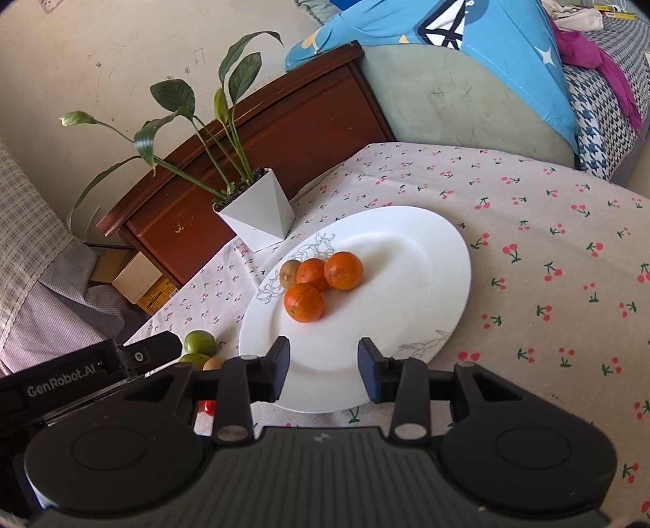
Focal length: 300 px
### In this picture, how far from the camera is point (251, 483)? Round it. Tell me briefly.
Depth: 4 centimeters.

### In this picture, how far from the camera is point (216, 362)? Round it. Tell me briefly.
Depth: 25 centimeters.

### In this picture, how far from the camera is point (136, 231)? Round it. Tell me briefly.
Depth: 40 centimeters.

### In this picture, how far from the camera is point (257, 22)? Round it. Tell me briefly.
Depth: 62 centimeters.

